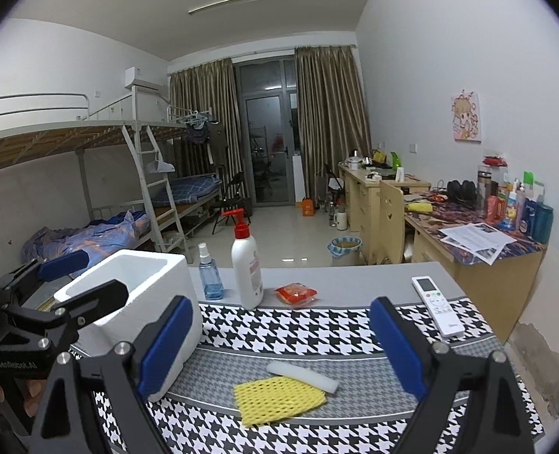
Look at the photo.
(1) How far does the white foam strip near 303,375 lie from the point of view of this shot?
Solution: The camera is 0.9 ft from the white foam strip near 303,375.
(2) Camera-to-surface at 343,94 range?
Solution: 10.9 ft, roughly.
(3) Which has the larger depth value, the surface at 431,205 or the surface at 334,118?
Solution: Farther: the surface at 334,118
